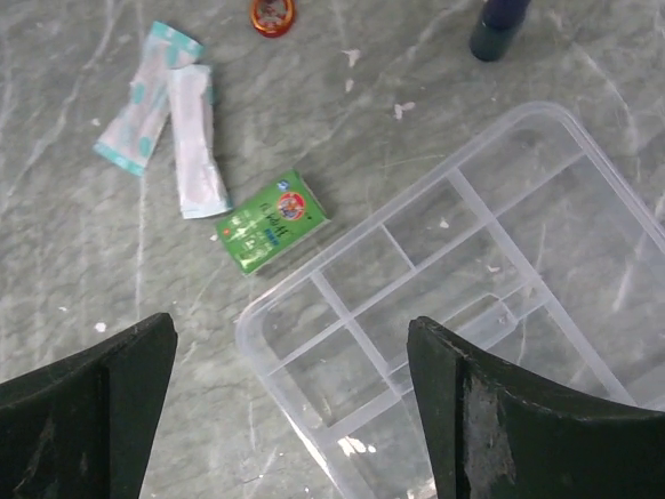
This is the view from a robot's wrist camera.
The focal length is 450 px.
Q: If you scanned the image starting at its left edge, which would you reach last, the green packet seen at (x=282, y=214) or the lid seen at (x=521, y=244)?
A: the lid
Q: If someone looked at this image through the back of the sheet, on which side of the lid seen at (x=521, y=244) would they see the green packet seen at (x=282, y=214), left or right?
A: right
